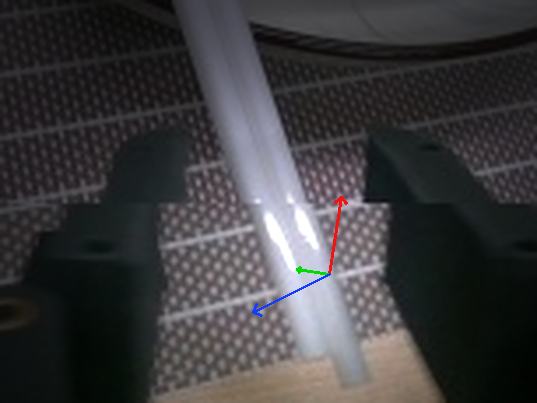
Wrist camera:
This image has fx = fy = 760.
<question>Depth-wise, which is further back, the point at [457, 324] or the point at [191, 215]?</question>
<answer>The point at [191, 215]</answer>
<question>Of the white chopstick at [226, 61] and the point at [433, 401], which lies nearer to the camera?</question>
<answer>The white chopstick at [226, 61]</answer>
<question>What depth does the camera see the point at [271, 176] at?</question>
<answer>9 cm</answer>
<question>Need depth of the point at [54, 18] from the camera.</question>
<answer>15 cm</answer>
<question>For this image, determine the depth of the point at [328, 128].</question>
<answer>15 cm</answer>
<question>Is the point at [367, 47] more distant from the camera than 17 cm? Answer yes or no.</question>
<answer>No</answer>
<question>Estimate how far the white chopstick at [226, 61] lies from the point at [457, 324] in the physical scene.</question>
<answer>4 cm</answer>
